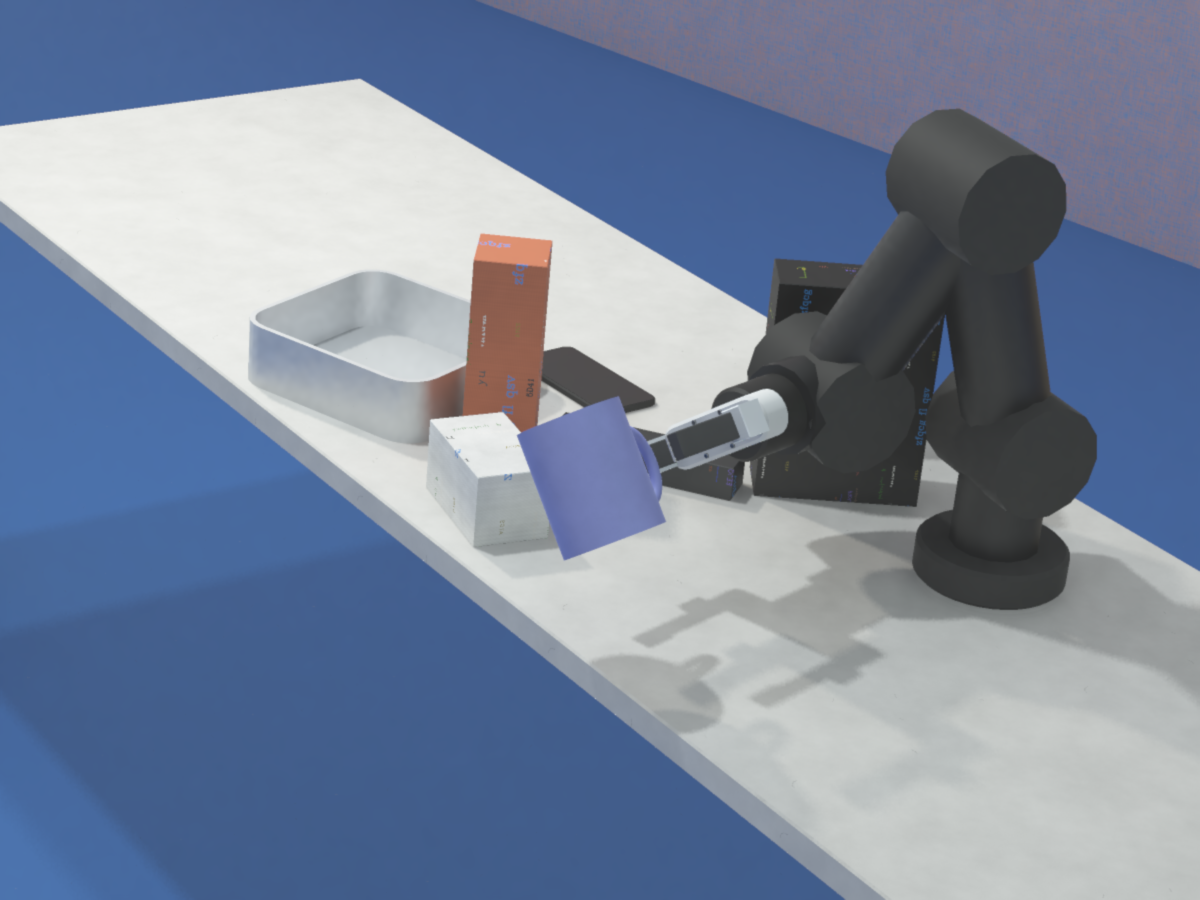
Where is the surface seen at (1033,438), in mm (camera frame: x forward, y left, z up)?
(2459, -380, 10)

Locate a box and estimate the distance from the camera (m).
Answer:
(484, 480), 2.522 m

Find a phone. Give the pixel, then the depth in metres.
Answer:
[590, 380], 2.887 metres

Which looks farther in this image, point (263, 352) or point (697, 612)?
point (263, 352)

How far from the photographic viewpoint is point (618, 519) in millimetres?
2272

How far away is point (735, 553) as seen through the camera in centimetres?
258.2

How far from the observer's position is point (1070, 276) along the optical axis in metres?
5.487

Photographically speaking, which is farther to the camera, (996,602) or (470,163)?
(470,163)

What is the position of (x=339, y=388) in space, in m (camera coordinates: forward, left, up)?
(2.754, 0.256, 0.060)

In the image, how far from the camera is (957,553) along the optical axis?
254.3 cm

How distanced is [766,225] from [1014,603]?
3.135m

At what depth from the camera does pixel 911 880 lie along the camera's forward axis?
212.1 centimetres

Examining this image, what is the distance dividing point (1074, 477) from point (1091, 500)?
2.114 m

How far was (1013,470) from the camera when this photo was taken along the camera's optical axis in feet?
8.087

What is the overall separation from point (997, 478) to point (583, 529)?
409 mm

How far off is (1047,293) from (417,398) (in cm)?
288.5

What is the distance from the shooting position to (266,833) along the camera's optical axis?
350.8cm

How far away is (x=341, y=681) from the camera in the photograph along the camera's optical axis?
3.858 m

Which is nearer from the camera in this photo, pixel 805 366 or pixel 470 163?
pixel 805 366
